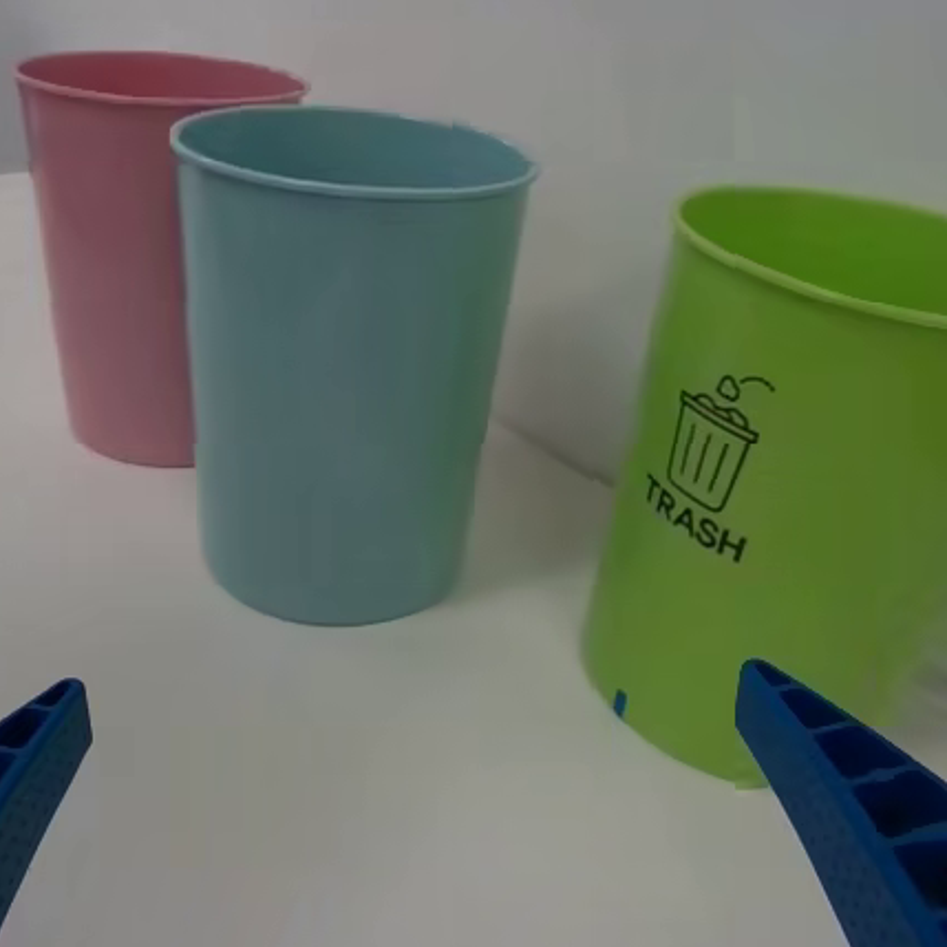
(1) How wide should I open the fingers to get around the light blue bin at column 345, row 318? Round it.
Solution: 6 inches
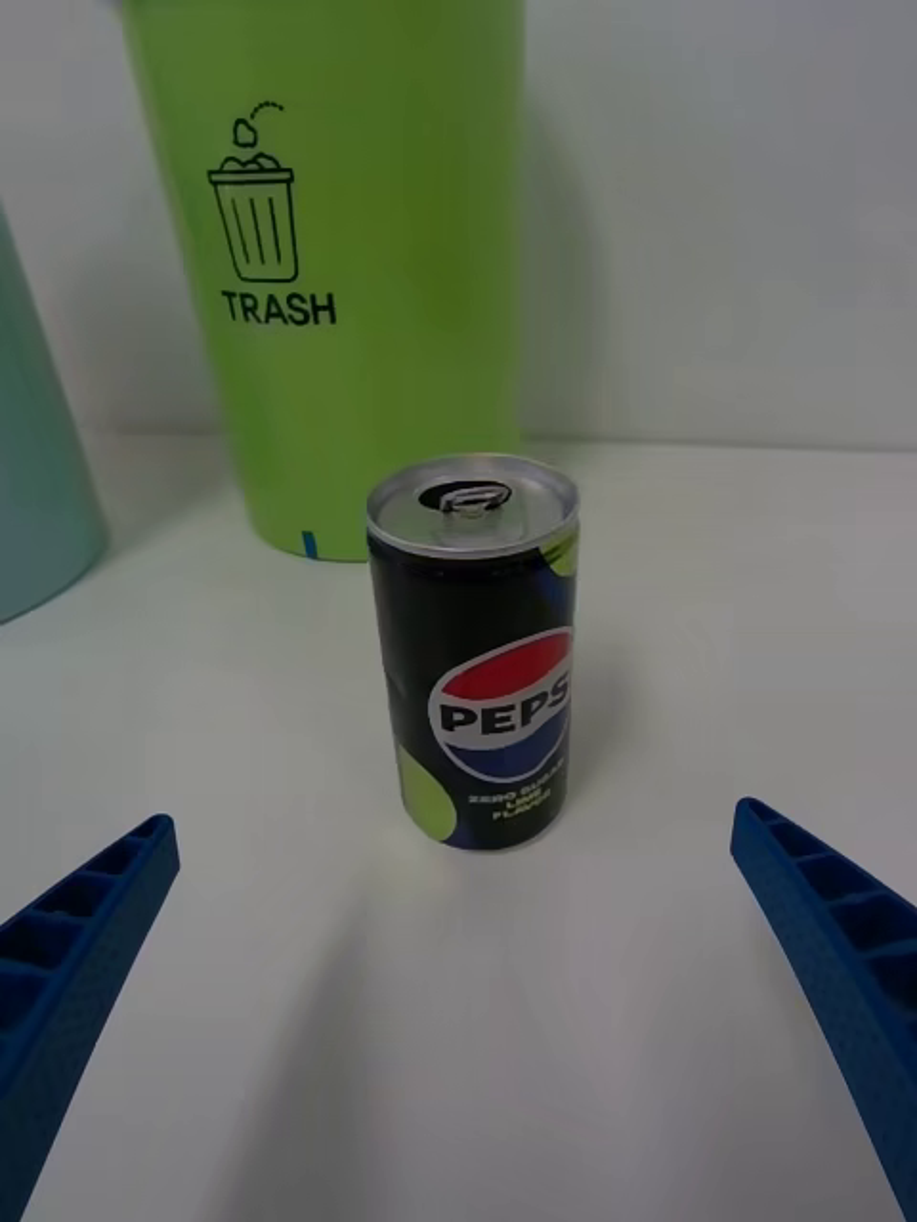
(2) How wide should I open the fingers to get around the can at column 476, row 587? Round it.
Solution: 2 inches
